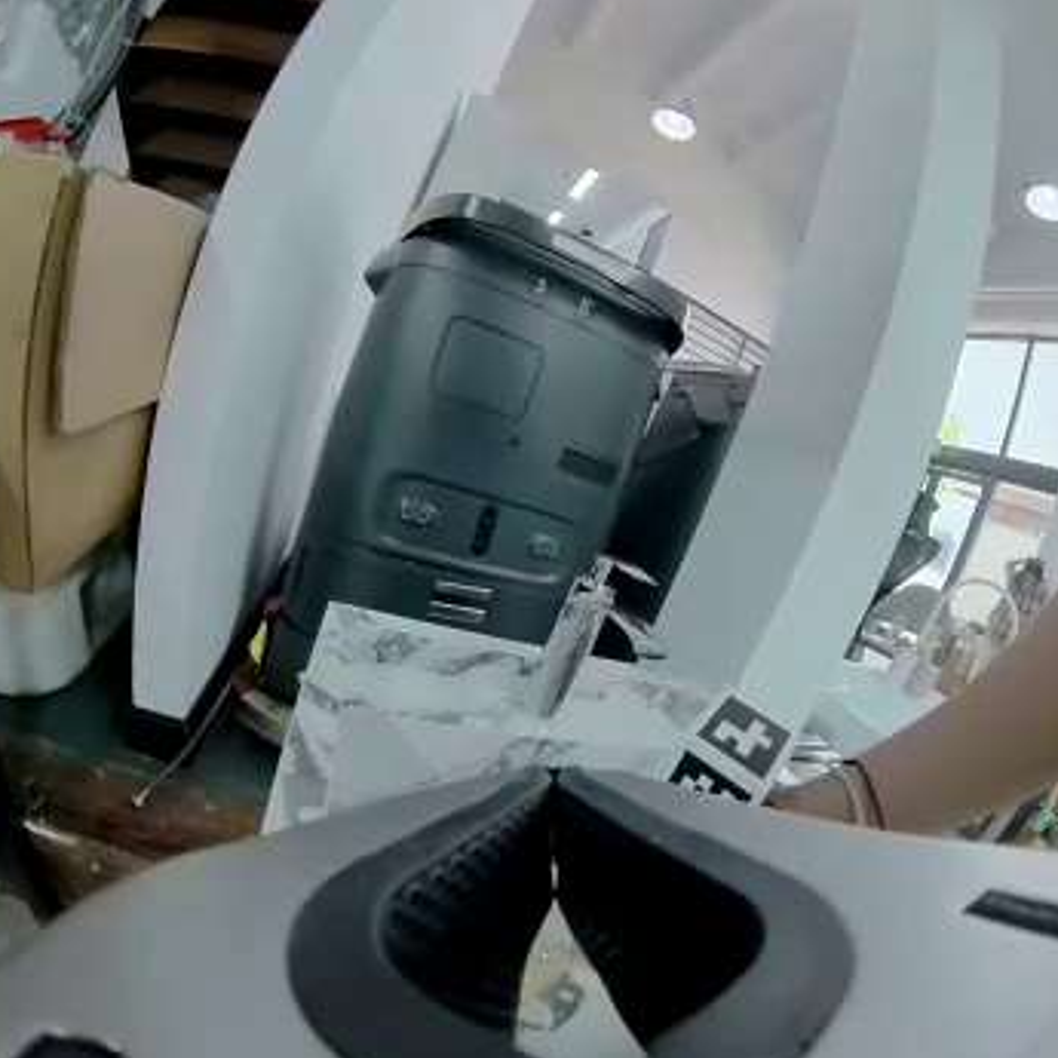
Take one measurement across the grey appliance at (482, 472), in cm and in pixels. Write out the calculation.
Real size: about 51.4 cm
Edges: (330, 432), (618, 508)
Size in the image = sqrt((618 - 330)^2 + (508 - 432)^2) = 298 px
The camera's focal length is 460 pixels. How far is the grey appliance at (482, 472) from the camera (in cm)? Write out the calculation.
Depth = focal length * real size / size in the image = 460 * 51.4 / 298 = 79.3 cm
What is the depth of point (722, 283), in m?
3.415
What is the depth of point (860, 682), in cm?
88.1
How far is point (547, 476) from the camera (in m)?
0.774
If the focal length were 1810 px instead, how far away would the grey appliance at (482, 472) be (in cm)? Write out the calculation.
Depth = focal length * real size / size in the image = 1810 * 51.4 / 298 = 312.2 cm
